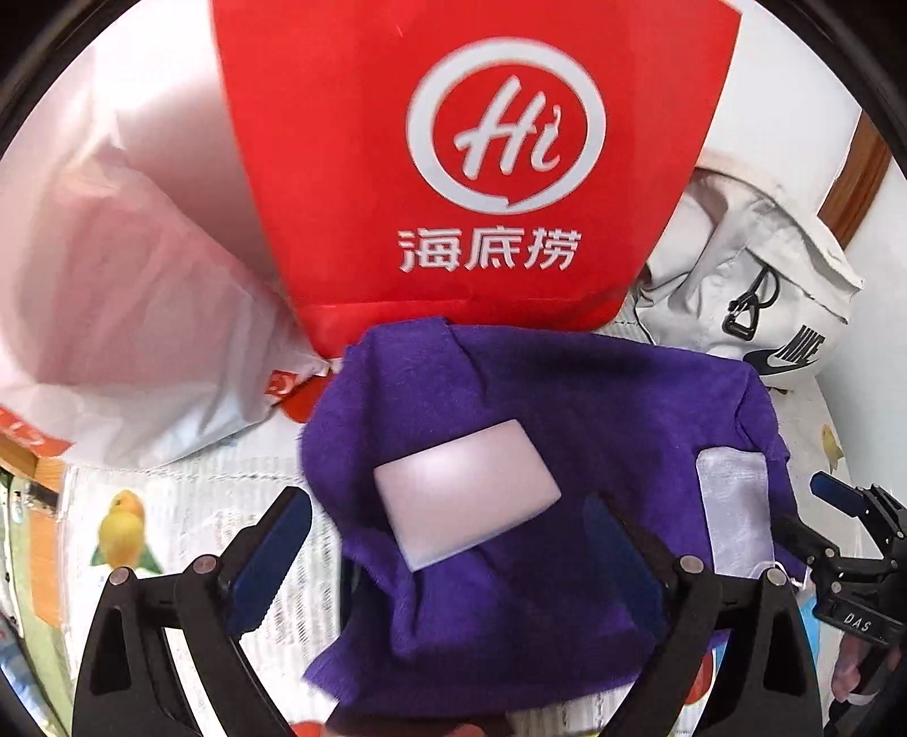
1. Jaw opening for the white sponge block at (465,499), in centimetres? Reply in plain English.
The physical width of the white sponge block at (465,499) comes out to 5.2 centimetres.
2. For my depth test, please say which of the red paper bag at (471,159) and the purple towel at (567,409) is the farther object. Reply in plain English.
As for the red paper bag at (471,159) and the purple towel at (567,409), the farther away is the purple towel.
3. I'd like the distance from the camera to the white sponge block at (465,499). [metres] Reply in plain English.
The white sponge block at (465,499) lies at roughly 0.157 metres from the camera.
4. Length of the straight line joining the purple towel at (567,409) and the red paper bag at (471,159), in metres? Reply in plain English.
The actual distance between the purple towel at (567,409) and the red paper bag at (471,159) is close to 0.163 metres.
